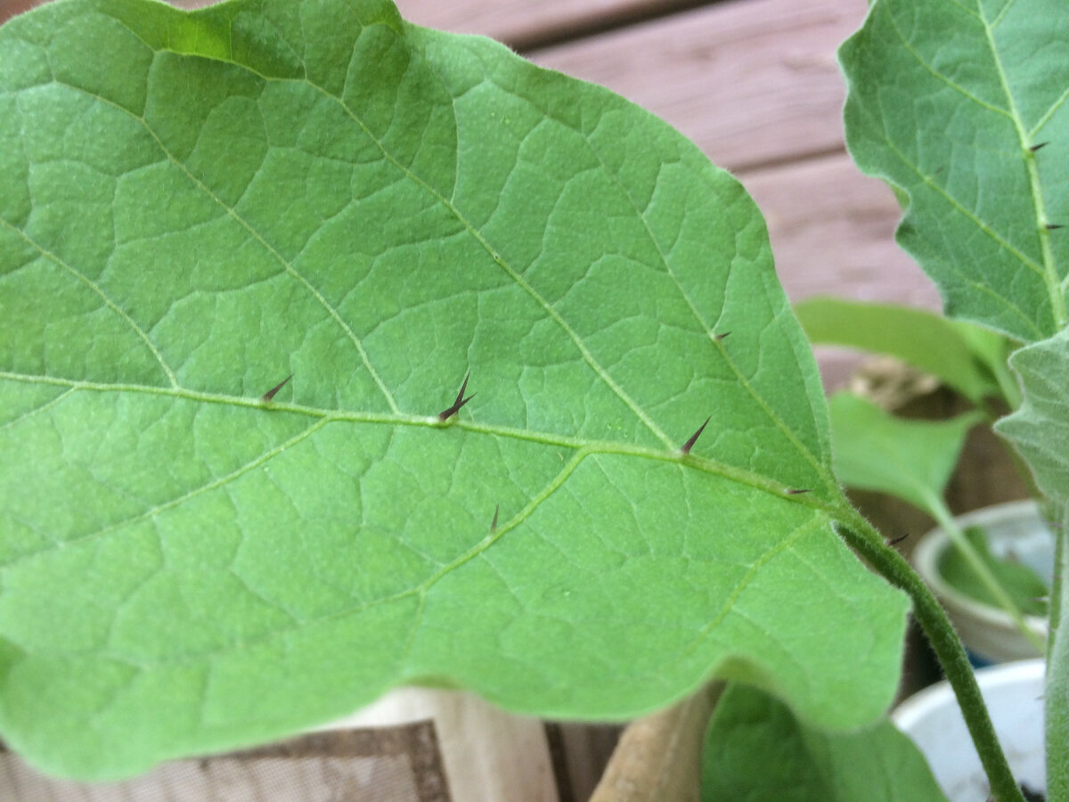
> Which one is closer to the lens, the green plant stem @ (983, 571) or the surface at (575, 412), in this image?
the surface at (575, 412)
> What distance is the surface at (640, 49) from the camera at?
57.1cm
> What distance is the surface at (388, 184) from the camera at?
26.0cm
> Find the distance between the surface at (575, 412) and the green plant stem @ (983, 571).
24.1cm
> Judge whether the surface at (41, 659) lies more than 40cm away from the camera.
no
